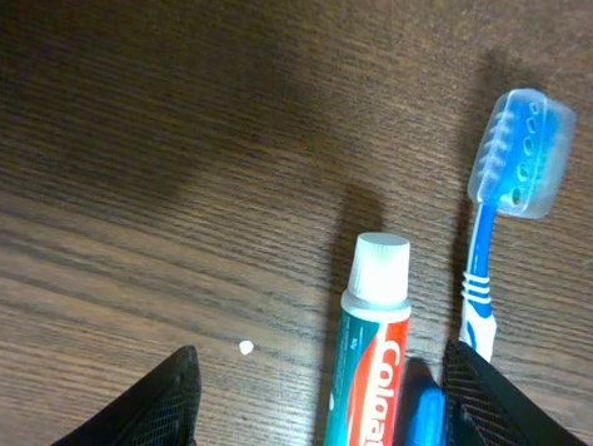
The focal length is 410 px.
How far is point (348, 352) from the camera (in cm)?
12.5
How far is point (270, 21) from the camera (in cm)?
12.6
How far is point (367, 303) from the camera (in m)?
0.121
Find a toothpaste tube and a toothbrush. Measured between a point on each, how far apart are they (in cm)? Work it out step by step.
Toothpaste tube: at (375, 303), depth ≈ 12.1 cm
Toothbrush: at (526, 144), depth ≈ 12.0 cm
Offset in the image plane ≈ 6.5 cm
Depth offset = 12.1 − 12.0 = 0.1 cm
Distance = √(offset in the image plane² + depth offset²) = √(6.5² + 0.1²) = 6.5 cm
